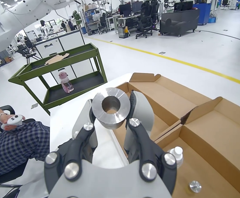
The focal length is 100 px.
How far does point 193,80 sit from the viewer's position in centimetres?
152.4

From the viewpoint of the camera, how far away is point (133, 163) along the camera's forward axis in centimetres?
6.2

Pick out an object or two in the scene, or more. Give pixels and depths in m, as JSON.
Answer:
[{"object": "small metal disc", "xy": [195, 187], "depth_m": 0.228}, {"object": "steel bushing", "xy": [119, 119], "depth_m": 0.100}]

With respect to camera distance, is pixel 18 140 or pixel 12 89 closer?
pixel 18 140

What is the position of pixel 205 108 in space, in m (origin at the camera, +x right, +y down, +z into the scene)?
(0.298, 0.033, 0.359)

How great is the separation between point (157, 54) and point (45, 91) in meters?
2.672

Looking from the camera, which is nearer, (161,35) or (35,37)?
(161,35)

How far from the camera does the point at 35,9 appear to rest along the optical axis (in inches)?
14.63

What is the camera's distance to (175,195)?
254mm

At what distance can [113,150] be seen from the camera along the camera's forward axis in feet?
1.239

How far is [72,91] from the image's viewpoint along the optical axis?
1.097 meters

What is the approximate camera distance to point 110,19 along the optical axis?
16.999 ft

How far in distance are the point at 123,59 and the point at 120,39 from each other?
2.394 metres

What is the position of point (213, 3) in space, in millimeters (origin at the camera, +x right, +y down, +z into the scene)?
(3803, -3865, 3753)

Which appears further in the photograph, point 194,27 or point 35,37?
point 35,37

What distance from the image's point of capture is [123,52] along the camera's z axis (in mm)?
3031

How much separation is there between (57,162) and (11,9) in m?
0.632

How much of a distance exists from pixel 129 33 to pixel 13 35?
4.759m
